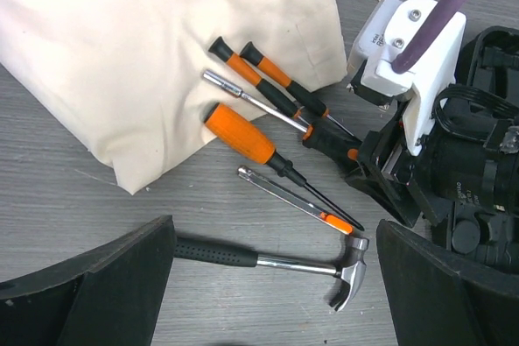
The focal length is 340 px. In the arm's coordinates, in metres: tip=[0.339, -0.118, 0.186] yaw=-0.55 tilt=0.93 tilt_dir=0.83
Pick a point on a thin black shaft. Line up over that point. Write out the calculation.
Thin black shaft: pixel (308, 186)
Going straight down, the gripper lands at: (229, 206)
Offset right in the picture ≈ 0.072 m
Offset up in the picture ≈ 0.019 m
Picture right, in the arm's axes = (cos(yaw), sin(yaw)) = (cos(-0.55), sin(-0.55)) = (0.853, -0.523)
Picture up, in the arm's axes = (-sin(yaw), cos(yaw)) = (0.523, 0.853)
Move = offset right × picture right + offset up × picture up = 0.072 × (0.853, -0.523) + 0.019 × (0.523, 0.853) = (0.071, -0.021) m
Target = tip + move = (0.339, -0.118) + (0.071, -0.021) = (0.410, -0.139) m
Length of the move = √(0.071² + (-0.021)²) = 0.074 m
Lined up already (within 0.02 m)? 0.074 ≥ 0.02, so no
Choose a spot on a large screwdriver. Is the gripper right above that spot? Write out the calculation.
Large screwdriver: pixel (234, 130)
Going straight down, the gripper lands at: (229, 206)
Offset right in the picture ≈ -0.001 m
Offset up in the picture ≈ 0.064 m
Picture right, in the arm's axes = (cos(yaw), sin(yaw)) = (cos(-0.55), sin(-0.55)) = (0.853, -0.523)
Picture up, in the arm's axes = (-sin(yaw), cos(yaw)) = (0.523, 0.853)
Move = offset right × picture right + offset up × picture up = -0.001 × (0.853, -0.523) + 0.064 × (0.523, 0.853) = (0.033, 0.055) m
Target = tip + move = (0.339, -0.118) + (0.033, 0.055) = (0.372, -0.063) m
Length of the move = √(0.033² + 0.055²) = 0.064 m
Lined up (within 0.02 m)? 0.064 ≥ 0.02, so no
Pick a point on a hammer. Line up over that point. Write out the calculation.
Hammer: pixel (348, 271)
Going straight down, the gripper lands at: (229, 206)
Offset right in the picture ≈ 0.112 m
Offset up in the picture ≈ -0.060 m
Picture right, in the arm's axes = (cos(yaw), sin(yaw)) = (cos(-0.55), sin(-0.55)) = (0.853, -0.523)
Picture up, in the arm's axes = (-sin(yaw), cos(yaw)) = (0.523, 0.853)
Move = offset right × picture right + offset up × picture up = 0.112 × (0.853, -0.523) + (-0.060) × (0.523, 0.853) = (0.064, -0.110) m
Target = tip + move = (0.339, -0.118) + (0.064, -0.110) = (0.403, -0.228) m
Length of the move = √(0.064² + (-0.110)²) = 0.127 m
Lined up already (within 0.02 m)? 0.127 ≥ 0.02, so no
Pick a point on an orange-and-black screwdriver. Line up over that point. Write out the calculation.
Orange-and-black screwdriver: pixel (249, 52)
Going straight down, the gripper lands at: (229, 206)
Offset right in the picture ≈ 0.011 m
Offset up in the picture ≈ 0.130 m
Picture right, in the arm's axes = (cos(yaw), sin(yaw)) = (cos(-0.55), sin(-0.55)) = (0.853, -0.523)
Picture up, in the arm's axes = (-sin(yaw), cos(yaw)) = (0.523, 0.853)
Move = offset right × picture right + offset up × picture up = 0.011 × (0.853, -0.523) + 0.130 × (0.523, 0.853) = (0.077, 0.105) m
Target = tip + move = (0.339, -0.118) + (0.077, 0.105) = (0.416, -0.013) m
Length of the move = √(0.077² + 0.105²) = 0.130 m
Lined up already (within 0.02 m)? 0.130 ≥ 0.02, so no
